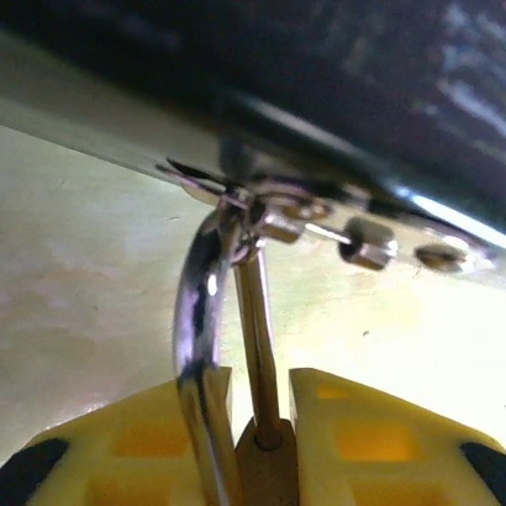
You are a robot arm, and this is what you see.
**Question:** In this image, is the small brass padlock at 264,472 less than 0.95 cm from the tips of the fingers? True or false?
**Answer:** false

